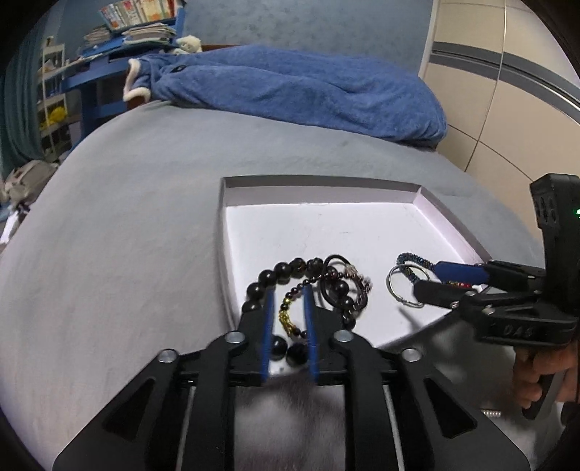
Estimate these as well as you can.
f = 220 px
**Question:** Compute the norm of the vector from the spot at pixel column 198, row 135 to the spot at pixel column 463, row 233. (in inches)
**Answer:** 20.5 in

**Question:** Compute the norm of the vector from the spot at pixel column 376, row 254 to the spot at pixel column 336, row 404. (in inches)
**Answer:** 6.0 in

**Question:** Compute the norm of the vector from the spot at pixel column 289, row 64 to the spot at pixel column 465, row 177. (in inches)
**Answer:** 34.7 in

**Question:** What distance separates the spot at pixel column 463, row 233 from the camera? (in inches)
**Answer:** 9.4 in

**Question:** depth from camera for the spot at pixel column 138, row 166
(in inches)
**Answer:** 10.9 in

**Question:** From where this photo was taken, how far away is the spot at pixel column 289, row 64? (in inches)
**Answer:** 30.4 in

